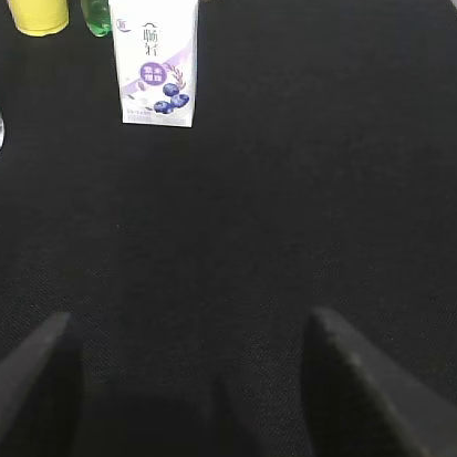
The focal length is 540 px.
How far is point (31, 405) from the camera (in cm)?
8.7
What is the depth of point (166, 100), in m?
0.376
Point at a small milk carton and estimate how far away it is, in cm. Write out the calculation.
Position in the image: (156, 60)
Edge pixels: (115, 61), (196, 61)
Size in pixels = 196 - 115 = 81 px
Real size ≈ 5.3 cm
Depth = focal length × real size / size in pixels = 540 × 5.3 / 81 = 35.3 cm
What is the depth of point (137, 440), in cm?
25.0
